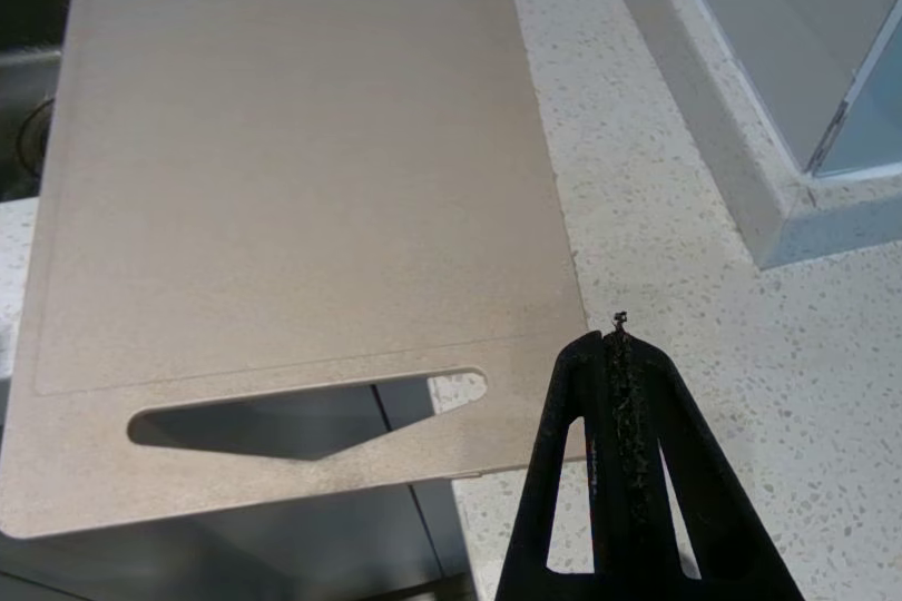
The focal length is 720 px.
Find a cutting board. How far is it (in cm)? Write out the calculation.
Pixel: (301, 230)
Endpoints: (31, 258), (570, 258)
Apparent size = 570 − 31 = 539 px
Physical size ≈ 24.5 cm
Distance from the camera = focal length × physical size ÷ apparent size = 720 × 24.5 ÷ 539 = 32.7 cm
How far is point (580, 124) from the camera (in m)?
0.38
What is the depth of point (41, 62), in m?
0.66
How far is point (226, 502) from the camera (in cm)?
28.2
